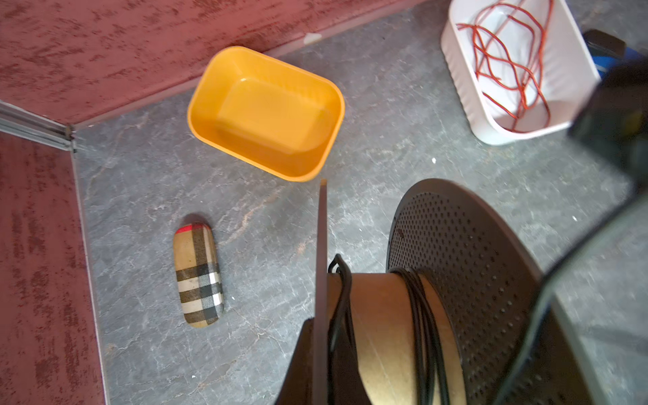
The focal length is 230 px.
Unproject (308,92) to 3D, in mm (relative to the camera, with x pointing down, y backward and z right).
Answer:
(-180, -405, -22)

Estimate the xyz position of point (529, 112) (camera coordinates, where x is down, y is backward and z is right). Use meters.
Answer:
(-0.141, -0.387, 0.353)

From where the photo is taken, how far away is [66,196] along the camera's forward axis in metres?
0.482

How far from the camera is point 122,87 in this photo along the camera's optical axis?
44.7cm

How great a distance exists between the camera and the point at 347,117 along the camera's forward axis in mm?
421

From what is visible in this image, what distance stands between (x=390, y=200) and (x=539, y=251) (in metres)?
0.245

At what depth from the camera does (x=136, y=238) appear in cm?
42.8

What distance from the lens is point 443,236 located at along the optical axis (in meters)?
0.115

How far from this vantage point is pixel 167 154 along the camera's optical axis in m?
0.444

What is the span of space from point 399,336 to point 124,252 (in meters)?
0.517

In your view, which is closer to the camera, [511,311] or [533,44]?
[511,311]

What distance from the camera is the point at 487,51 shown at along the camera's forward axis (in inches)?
15.97

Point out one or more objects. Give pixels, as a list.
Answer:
- thin black cable (424, 316)

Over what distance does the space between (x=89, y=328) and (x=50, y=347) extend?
6.3 centimetres

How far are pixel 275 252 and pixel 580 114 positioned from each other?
1.265 ft

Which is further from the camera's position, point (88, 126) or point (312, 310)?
point (88, 126)

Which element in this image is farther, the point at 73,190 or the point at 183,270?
the point at 73,190

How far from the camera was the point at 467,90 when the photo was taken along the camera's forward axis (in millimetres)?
363
